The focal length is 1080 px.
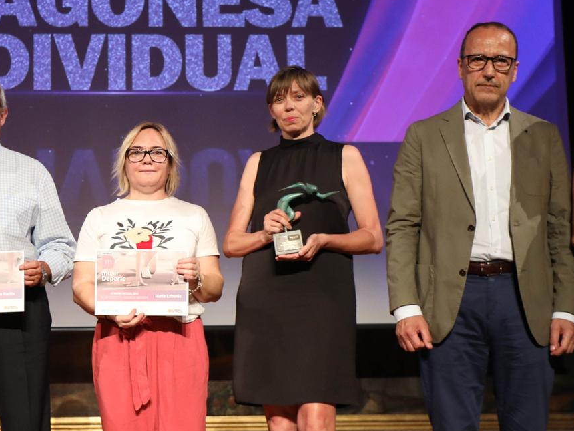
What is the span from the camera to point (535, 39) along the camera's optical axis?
21.2 feet

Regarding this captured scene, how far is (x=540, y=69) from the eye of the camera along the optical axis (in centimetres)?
643

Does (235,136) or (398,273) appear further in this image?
(235,136)

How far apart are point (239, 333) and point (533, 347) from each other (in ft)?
2.92

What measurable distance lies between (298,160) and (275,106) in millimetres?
186

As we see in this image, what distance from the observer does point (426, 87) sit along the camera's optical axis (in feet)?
20.7

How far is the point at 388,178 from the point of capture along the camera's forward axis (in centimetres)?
626

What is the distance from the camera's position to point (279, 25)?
6.32 m

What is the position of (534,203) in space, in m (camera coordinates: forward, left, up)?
(3.19, -0.70, 0.03)

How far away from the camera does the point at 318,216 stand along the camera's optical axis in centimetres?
342

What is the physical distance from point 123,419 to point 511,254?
4.14 ft

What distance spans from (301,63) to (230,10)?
0.51 metres

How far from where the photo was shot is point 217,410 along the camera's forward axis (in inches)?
248

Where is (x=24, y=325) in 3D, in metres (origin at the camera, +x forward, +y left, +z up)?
(3.56, 0.88, -0.37)

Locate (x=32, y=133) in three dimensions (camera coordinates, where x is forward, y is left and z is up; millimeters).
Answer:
(6031, 1442, 464)

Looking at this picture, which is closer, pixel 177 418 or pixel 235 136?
pixel 177 418

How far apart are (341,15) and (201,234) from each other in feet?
10.7

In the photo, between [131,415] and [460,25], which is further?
[460,25]

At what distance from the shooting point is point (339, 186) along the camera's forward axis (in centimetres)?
344

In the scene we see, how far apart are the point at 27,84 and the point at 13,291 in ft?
9.77

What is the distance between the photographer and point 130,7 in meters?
6.20
